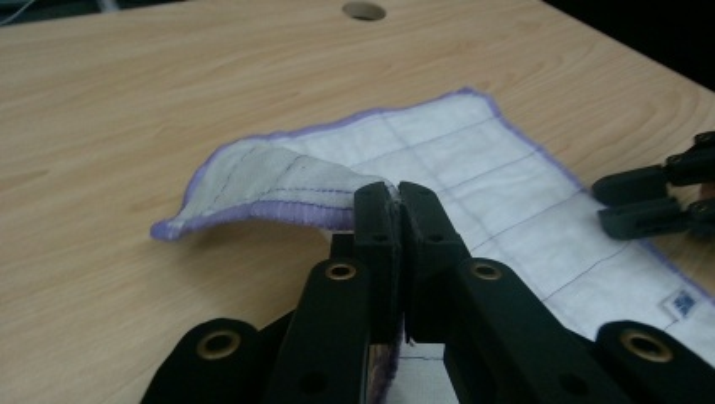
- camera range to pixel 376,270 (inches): 3
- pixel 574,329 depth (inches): 8
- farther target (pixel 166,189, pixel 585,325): pixel 166,189
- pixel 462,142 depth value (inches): 11
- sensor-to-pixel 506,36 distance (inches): 16
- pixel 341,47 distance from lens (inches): 14
